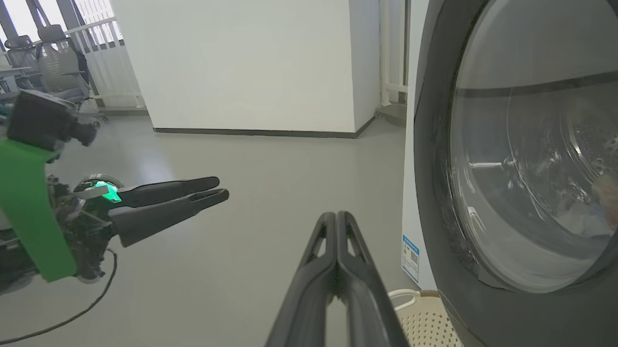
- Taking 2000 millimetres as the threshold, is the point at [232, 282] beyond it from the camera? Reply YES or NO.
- NO.
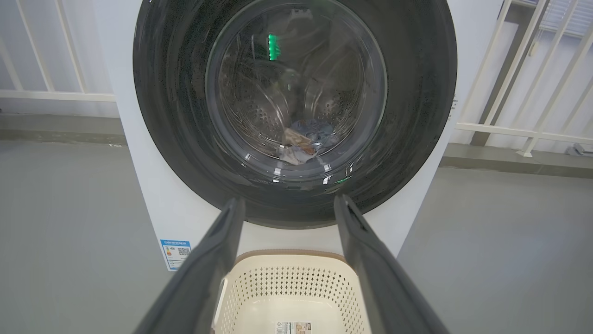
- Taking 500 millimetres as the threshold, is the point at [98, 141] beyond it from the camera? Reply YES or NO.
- YES.
